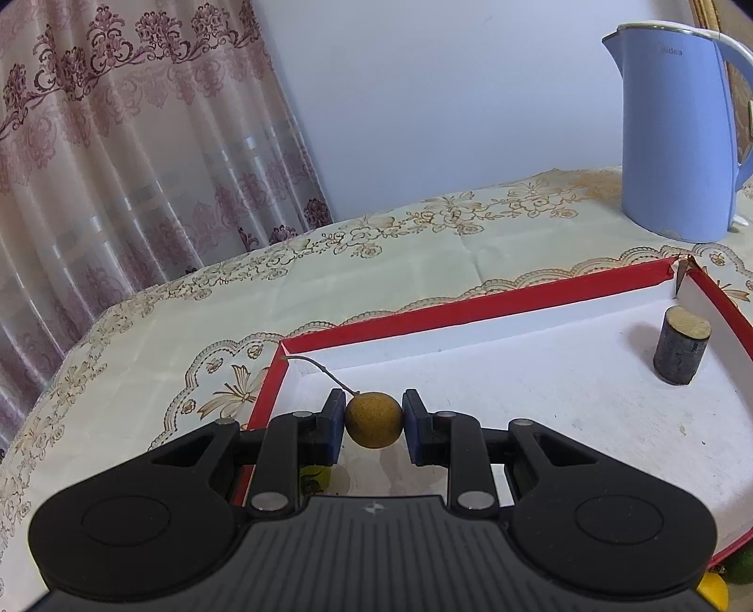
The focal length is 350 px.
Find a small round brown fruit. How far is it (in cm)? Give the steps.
Position in the image: (372, 415)
Endpoints: (373, 391), (373, 448)
Size in the image = 448 - 391 = 57 px
Real size ~ 2.2 cm
Distance = focal length * real size / size in the image = 350 * 2.2 / 57 = 13.5 cm
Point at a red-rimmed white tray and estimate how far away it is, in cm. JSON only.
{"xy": [560, 353], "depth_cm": 20.4}
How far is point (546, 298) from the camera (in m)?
0.22
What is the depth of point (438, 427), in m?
0.10
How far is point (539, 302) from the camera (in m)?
0.22
